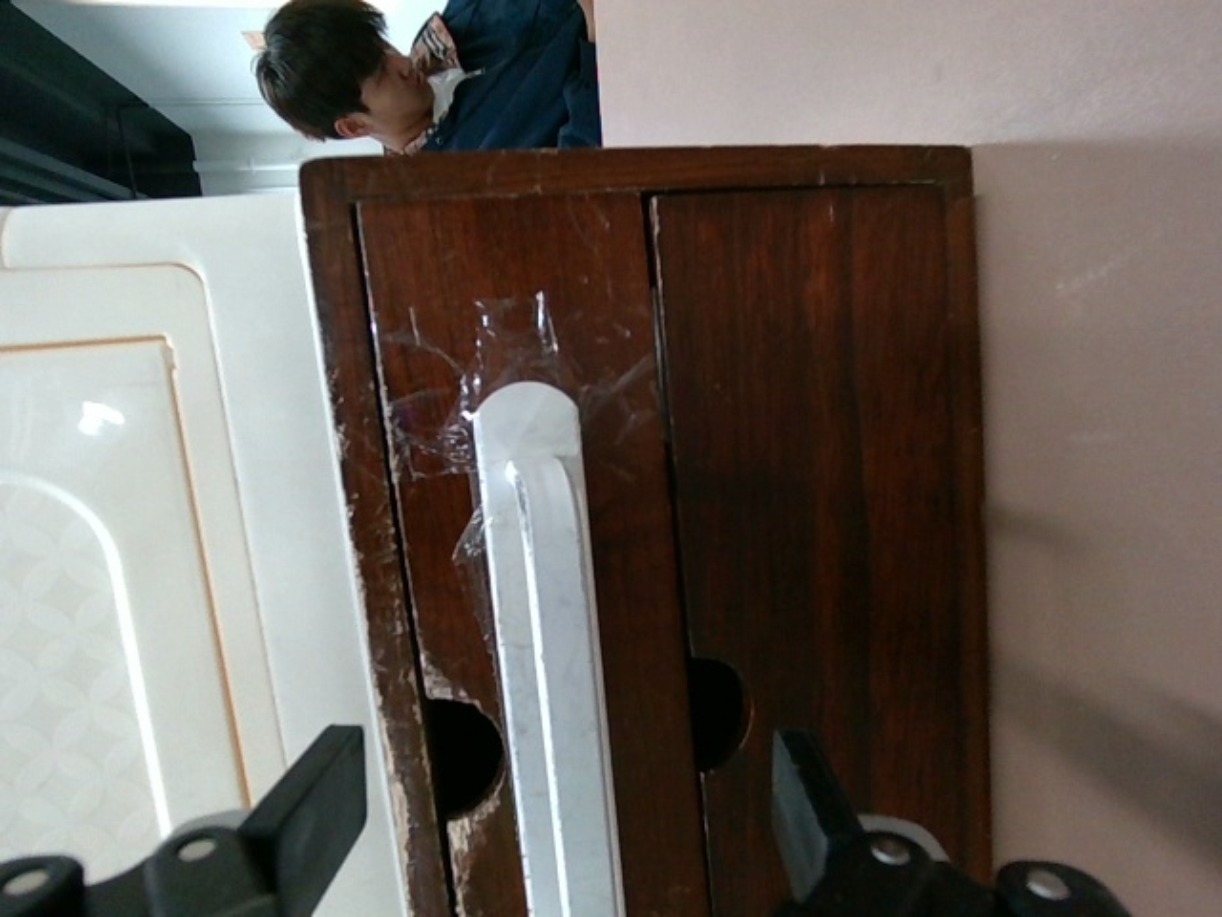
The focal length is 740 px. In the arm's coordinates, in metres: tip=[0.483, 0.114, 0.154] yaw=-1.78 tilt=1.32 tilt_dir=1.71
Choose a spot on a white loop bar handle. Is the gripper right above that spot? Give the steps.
White loop bar handle: at (543, 610)
Going straight down, the gripper lands at: (1150, 578)
Gap right in the picture ≈ -0.028 m
Gap up in the picture ≈ 0.003 m
Picture right, in the arm's axes = (cos(yaw), sin(yaw)) = (cos(-1.78), sin(-1.78)) = (-0.208, -0.978)
Picture up, in the arm's axes = (-sin(yaw), cos(yaw)) = (0.978, -0.208)
Move = gap right × picture right + gap up × picture up = -0.028 × (-0.208, -0.978) + 0.003 × (0.978, -0.208) = (0.009, 0.027) m
Goal = tip + move = (0.483, 0.114) + (0.009, 0.027) = (0.492, 0.141) m
Length of the move = √(0.009² + 0.027²) = 0.028 m
Lined up (within 0.02 m)? 0.028 ≥ 0.02, so no
